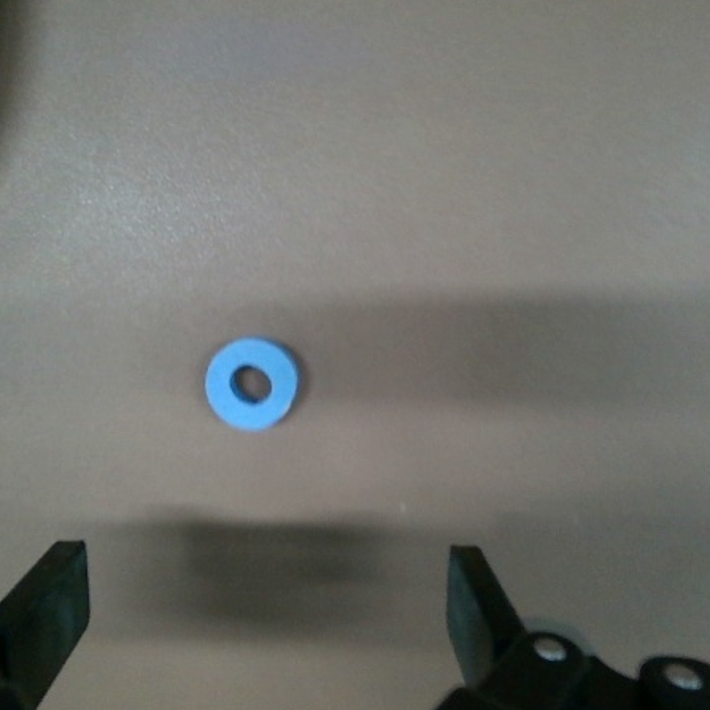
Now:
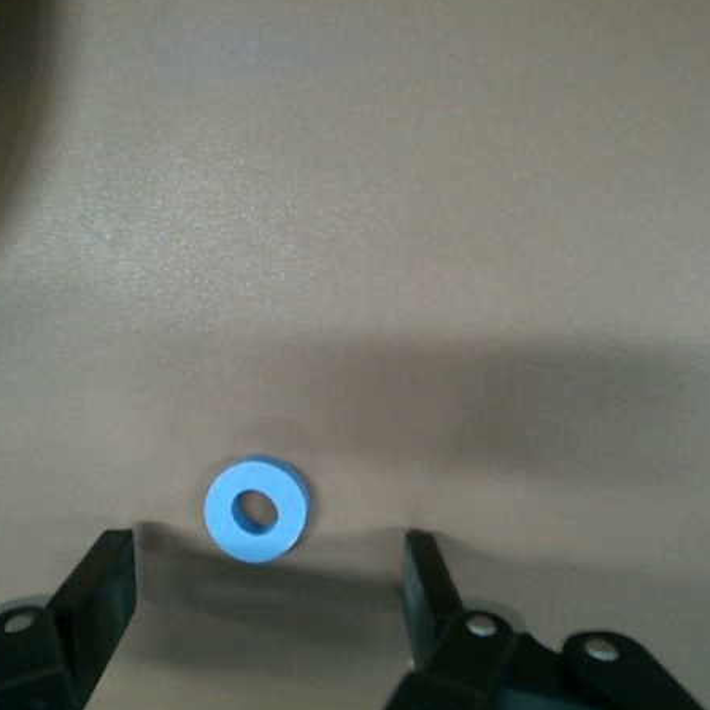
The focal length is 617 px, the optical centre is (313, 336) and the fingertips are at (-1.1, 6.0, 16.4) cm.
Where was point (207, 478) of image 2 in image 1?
[205, 363]
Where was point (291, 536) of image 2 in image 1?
[285, 402]
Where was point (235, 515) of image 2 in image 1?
[234, 389]
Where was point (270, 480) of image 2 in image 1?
[263, 355]
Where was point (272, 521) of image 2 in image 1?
[267, 392]
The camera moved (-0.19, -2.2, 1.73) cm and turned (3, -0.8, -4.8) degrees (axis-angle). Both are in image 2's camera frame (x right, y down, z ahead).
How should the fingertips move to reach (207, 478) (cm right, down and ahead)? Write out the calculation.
Same point in image 1: (205, 363)
Lens distortion: small
Corrected for the turn = (205, 363) rotated by (-3, 0.8, 4.8) degrees = (210, 387)
Shift in y = 387 − 478 = -91 px
Pixels from centre = 387 − 336 = 51 px
Depth = (focal length × move down − pixels from centre × move ahead) ÷ shift = (617 × (-2.2) − 51 × 1.73) ÷ (-91) = (-1357.4 − 88.23) ÷ (-91) = -1445.63 ÷ (-91) = 15.9 cm
Right of the camera = (x − centre x) × depth ÷ focal length = (207 − 313) × 15.9 ÷ 617 = -2.7 cm
Down from the camera = (y − centre y) × depth ÷ focal length = (478 − 336) × 15.9 ÷ 617 = 3.7 cm
Offset = (right, down, depth) − fingertips = (-2.7, 3.7, 15.9) − (-1.1, 6.0, 16.4) = (-1.6, -2.3, -0.5) cm
Would closing now pinch that exact spot? no
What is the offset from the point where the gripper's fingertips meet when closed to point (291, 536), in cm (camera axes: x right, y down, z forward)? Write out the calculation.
Same point in image 1: (285, 402)
Lens distortion: small
Corrected for the turn = (285, 402) rotated by (-3, 0.8, 4.8) degrees = (287, 433)
Shift in y = 433 − 536 = -103 px
Pixels from centre = 433 − 336 = 97 px
Depth = (focal length × move down − pixels from centre × move ahead) ÷ shift = (617 × (-2.2) − 97 × 1.73) ÷ (-103) = (-1357.4 − 167.81) ÷ (-103) = -1525.21 ÷ (-103) = 14.8 cm
Right of the camera = (x − centre x) × depth ÷ focal length = (291 − 313) × 14.8 ÷ 617 = -0.5 cm
Down from the camera = (y − centre y) × depth ÷ focal length = (536 − 336) × 14.8 ÷ 617 = 4.8 cm
Offset = (right, down, depth) − fingertips = (-0.5, 4.8, 14.8) − (-1.1, 6.0, 16.4) = (0.6, -1.2, -1.6) cm
Would closing now pinch that exact spot? maybe
